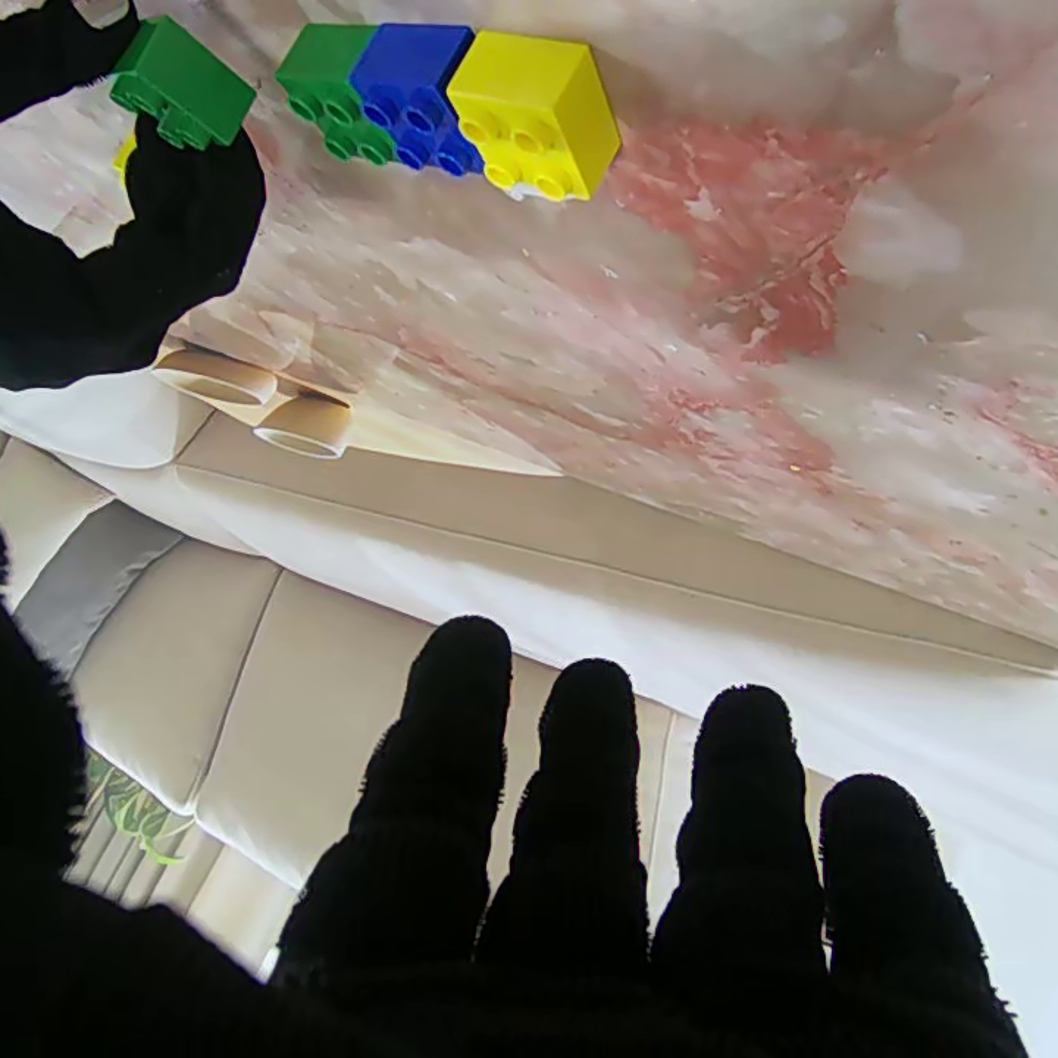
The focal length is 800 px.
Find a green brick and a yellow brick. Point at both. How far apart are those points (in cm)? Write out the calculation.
Green brick: at (178, 85), depth: about 24.1 cm
Yellow brick: at (538, 127), depth: about 18.9 cm
Offset across the image: about 11.5 cm
Depth offset = 24.1 - 18.9 = 5.2 cm
Total distance = sqrt(offset across the image^2 + depth offset^2) = sqrt(11.5^2 + 5.2^2) = 12.6 cm
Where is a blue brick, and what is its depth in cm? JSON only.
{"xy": [413, 56], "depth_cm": 20.2}
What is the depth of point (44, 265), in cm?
24.0
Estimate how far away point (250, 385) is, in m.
0.81
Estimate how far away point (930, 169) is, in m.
0.18
